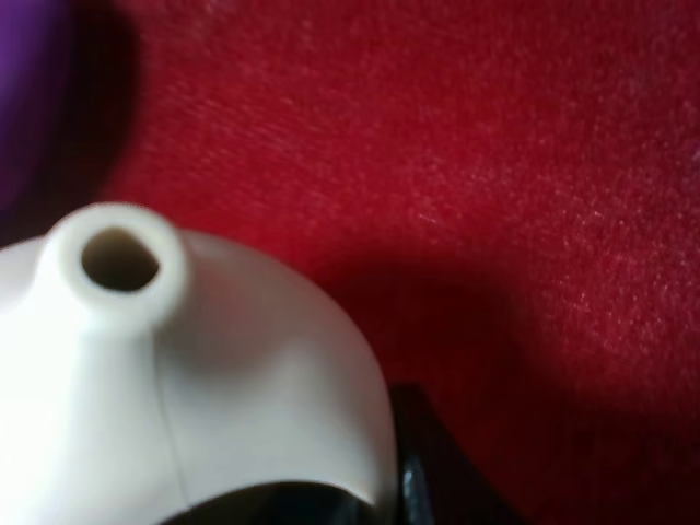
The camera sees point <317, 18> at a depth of 146 millimetres.
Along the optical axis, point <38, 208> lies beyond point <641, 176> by 34 millimetres.
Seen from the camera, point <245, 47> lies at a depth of 151 millimetres.
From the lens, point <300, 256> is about 161 millimetres away.
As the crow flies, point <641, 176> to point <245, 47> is 91 millimetres.
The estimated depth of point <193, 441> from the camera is 73 millimetres.
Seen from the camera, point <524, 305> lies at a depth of 152 millimetres.
